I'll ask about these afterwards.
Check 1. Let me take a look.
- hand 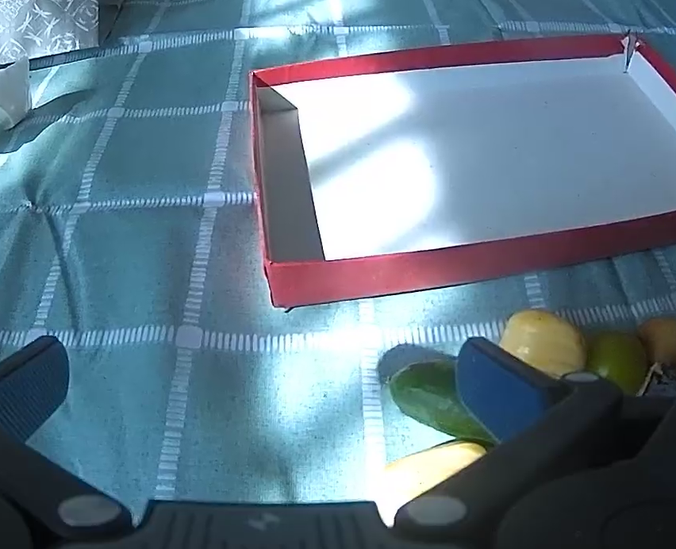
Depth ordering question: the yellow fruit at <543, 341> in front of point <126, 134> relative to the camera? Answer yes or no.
Yes

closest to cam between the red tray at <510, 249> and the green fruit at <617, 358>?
The green fruit

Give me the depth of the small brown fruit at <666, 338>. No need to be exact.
252mm

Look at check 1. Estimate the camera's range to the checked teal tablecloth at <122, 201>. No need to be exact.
361mm

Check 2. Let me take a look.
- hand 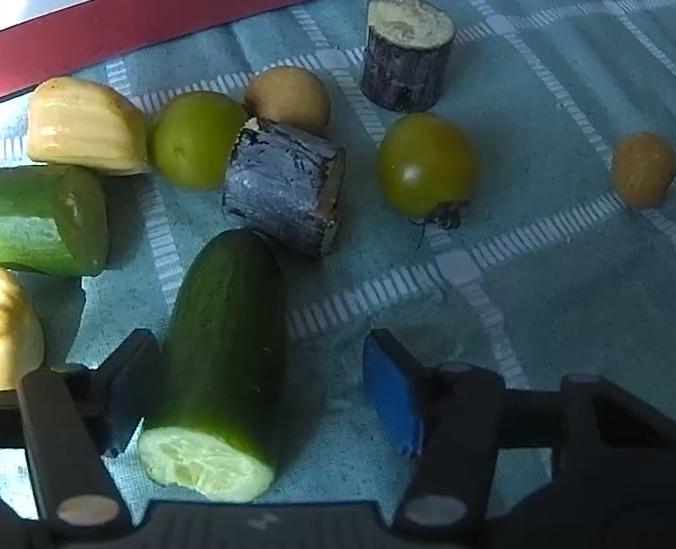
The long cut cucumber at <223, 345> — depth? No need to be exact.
135mm

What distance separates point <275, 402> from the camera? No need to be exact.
137mm

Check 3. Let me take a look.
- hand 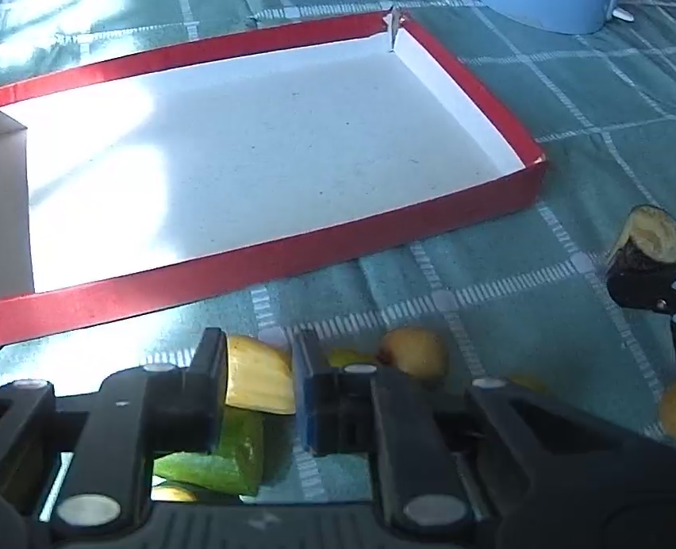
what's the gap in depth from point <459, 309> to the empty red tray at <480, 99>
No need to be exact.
66mm

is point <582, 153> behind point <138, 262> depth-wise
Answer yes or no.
Yes

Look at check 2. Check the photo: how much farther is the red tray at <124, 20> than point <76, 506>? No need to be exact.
147mm

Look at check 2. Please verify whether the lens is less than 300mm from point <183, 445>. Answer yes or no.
Yes

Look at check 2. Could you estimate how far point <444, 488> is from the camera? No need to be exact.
71mm

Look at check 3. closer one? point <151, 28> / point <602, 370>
Point <602, 370>

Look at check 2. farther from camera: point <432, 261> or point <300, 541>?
Point <432, 261>

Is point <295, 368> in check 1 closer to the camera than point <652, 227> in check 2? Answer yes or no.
No

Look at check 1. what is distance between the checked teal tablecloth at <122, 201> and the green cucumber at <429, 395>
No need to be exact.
233mm

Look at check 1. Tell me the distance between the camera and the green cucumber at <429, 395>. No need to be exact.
244mm

